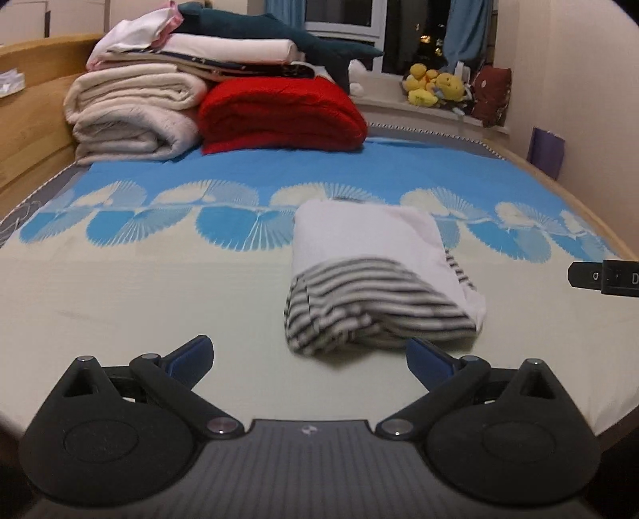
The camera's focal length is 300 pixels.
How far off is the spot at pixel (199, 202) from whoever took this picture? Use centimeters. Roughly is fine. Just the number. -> 66
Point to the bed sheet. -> (159, 295)
